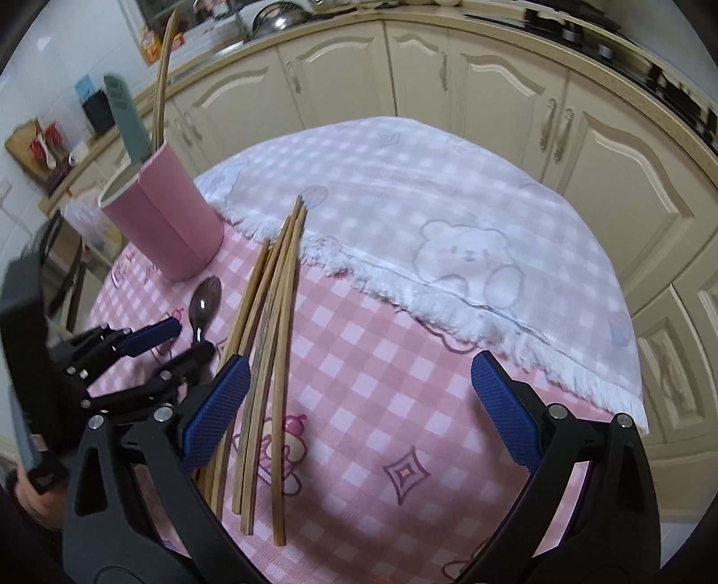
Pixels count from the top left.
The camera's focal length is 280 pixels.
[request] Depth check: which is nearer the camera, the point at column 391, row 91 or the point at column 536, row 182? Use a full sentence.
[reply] The nearer to the camera, of the point at column 391, row 91 and the point at column 536, row 182, is the point at column 536, row 182.
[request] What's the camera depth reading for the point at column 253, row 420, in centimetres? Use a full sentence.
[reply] The z-distance from the camera to the point at column 253, row 420 is 14.6 cm.
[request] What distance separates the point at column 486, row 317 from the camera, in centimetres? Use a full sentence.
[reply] The point at column 486, row 317 sits 15.6 cm from the camera.
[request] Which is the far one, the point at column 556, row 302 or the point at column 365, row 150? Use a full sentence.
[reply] As for the point at column 556, row 302 and the point at column 365, row 150, the farther away is the point at column 365, row 150.
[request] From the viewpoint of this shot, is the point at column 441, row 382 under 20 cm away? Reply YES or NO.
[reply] YES
